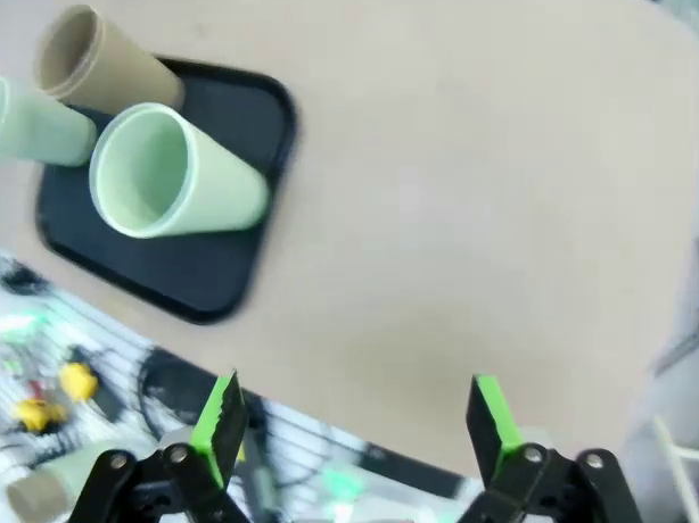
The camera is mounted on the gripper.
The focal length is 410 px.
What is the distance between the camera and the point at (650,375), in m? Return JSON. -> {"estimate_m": 0.347}
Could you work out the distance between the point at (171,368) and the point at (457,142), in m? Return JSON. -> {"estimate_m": 0.506}
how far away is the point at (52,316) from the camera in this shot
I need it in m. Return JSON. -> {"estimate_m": 0.627}
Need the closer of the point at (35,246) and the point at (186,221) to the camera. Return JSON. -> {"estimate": "point at (186,221)"}
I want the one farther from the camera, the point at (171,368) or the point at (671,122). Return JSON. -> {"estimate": "point at (171,368)"}
